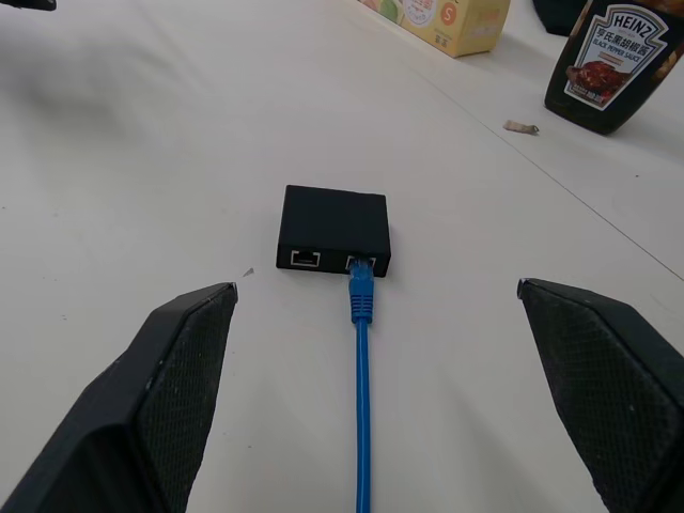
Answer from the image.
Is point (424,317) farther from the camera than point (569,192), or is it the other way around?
point (569,192)

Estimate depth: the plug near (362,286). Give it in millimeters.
197

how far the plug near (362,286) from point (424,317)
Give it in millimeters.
35

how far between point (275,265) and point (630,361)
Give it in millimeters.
169

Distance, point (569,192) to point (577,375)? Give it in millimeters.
259

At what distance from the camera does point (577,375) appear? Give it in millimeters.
78

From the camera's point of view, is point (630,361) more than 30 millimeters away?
yes

